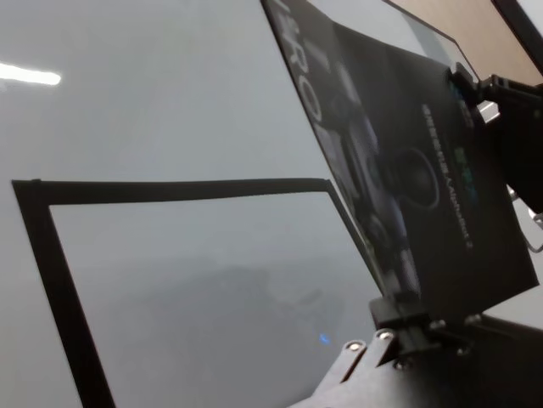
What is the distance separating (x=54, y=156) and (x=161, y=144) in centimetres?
8.2

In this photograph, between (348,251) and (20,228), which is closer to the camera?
(20,228)

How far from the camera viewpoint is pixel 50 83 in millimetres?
319

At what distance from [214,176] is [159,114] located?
0.060 m

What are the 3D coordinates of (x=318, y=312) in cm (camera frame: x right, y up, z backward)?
(3.1, -7.5, -38.9)

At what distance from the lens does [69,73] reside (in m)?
0.334

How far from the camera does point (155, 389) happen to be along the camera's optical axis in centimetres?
26.4

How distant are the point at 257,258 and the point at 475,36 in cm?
136.6

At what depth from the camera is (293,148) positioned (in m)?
0.486

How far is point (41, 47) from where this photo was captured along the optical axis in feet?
1.079

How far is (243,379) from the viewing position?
0.307 meters

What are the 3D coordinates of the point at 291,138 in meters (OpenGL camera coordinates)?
(0.013, 0.072, -0.493)

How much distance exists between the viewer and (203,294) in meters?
0.317

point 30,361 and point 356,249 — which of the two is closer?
point 30,361

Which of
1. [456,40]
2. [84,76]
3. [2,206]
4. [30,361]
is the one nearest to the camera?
[30,361]

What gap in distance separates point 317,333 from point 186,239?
0.404ft

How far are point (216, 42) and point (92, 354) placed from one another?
32.8 centimetres

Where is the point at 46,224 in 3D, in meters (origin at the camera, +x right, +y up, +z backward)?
(-0.120, -0.006, -0.267)

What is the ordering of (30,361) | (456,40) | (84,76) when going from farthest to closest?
(456,40)
(84,76)
(30,361)

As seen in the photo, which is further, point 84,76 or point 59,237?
point 84,76

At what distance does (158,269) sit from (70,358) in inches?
2.95

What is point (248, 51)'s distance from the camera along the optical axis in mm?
518

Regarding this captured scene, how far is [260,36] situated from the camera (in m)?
0.555
